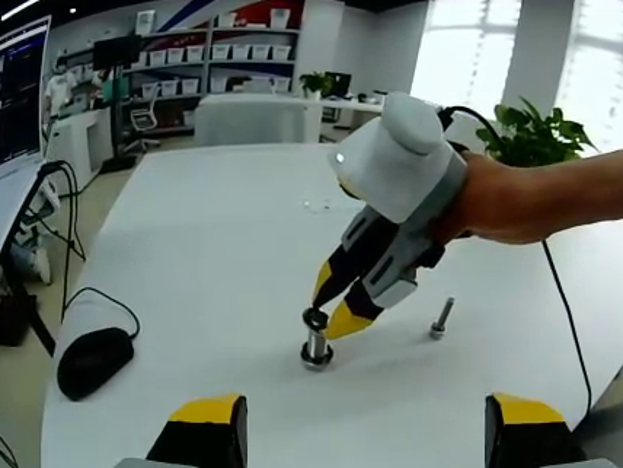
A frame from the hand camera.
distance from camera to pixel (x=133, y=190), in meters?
0.71 metres
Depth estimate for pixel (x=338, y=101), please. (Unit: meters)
3.05 metres
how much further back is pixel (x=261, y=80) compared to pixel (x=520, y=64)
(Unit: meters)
1.95 metres
